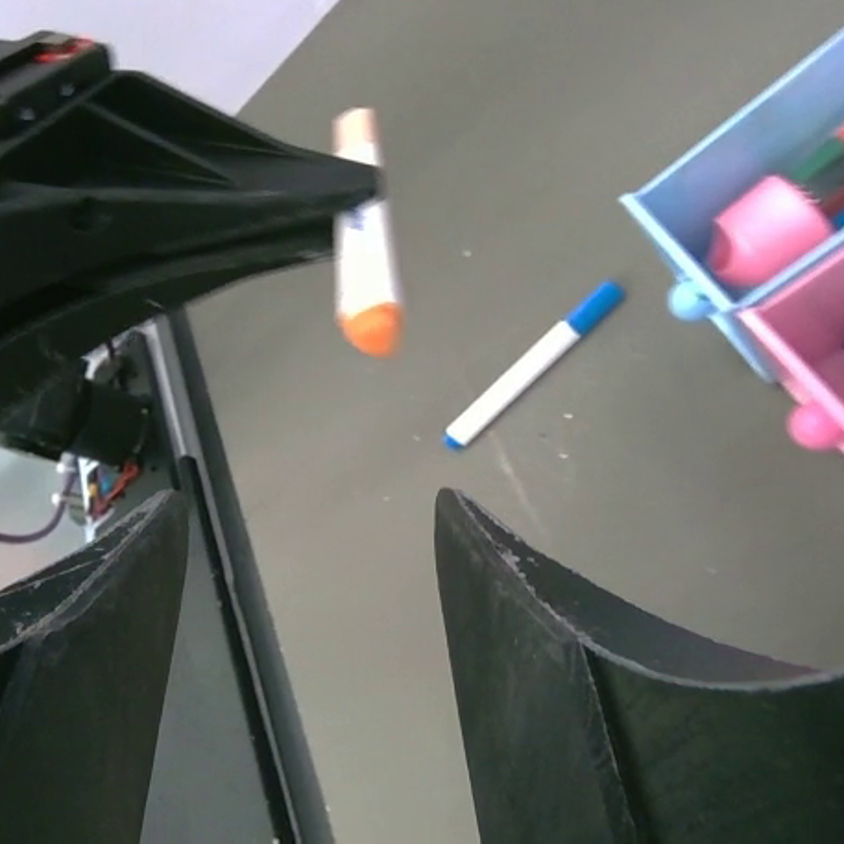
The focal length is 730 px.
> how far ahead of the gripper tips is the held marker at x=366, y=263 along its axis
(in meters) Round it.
0.06
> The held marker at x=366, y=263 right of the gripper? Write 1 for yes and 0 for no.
1
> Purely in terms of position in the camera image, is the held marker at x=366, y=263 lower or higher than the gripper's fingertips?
higher
